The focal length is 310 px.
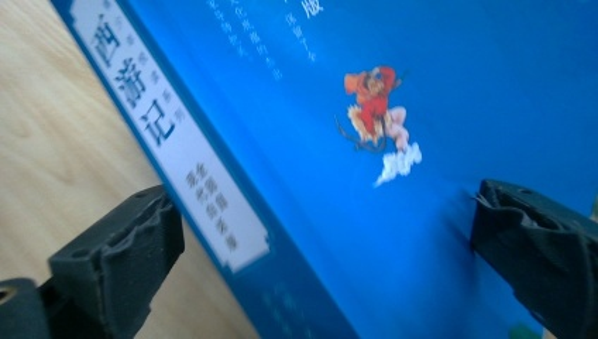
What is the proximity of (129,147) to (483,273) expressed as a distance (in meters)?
0.192

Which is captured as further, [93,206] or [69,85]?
[69,85]

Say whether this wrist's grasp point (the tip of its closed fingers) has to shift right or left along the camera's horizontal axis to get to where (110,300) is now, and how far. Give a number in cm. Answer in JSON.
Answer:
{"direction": "left", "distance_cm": 4.4}

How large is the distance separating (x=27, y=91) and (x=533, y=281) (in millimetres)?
285

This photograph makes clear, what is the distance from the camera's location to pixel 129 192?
165mm

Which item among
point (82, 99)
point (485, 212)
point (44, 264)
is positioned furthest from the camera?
point (82, 99)

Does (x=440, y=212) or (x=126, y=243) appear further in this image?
(x=440, y=212)

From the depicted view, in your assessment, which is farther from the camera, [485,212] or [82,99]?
[82,99]

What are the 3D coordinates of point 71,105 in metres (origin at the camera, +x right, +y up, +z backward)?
(-0.153, 0.043, -0.205)

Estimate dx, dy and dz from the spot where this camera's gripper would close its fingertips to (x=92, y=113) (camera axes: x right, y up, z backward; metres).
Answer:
(-0.146, 0.044, -0.091)

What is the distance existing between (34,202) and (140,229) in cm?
12.7

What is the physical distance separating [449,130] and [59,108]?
0.232 meters

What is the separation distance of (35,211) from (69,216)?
16mm

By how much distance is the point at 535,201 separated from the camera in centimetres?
7.3

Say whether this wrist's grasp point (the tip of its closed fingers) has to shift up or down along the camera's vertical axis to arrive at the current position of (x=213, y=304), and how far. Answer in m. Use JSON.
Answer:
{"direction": "down", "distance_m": 0.053}

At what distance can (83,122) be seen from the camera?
19.6 cm

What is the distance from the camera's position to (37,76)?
219 millimetres

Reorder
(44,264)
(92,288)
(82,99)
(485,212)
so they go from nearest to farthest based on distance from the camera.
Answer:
1. (92,288)
2. (485,212)
3. (44,264)
4. (82,99)

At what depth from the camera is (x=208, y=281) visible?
0.459ft

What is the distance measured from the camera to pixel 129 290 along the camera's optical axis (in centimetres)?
6.3

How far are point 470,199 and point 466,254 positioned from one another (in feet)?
0.057

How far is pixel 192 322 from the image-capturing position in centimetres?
12.7

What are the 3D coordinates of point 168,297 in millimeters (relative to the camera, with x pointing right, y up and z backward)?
(-56, -55, -132)

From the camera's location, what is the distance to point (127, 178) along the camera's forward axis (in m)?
0.171

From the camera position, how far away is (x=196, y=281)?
13.9cm

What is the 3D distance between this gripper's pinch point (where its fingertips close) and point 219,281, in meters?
0.070

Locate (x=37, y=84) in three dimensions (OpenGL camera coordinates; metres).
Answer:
(-0.183, 0.059, -0.213)
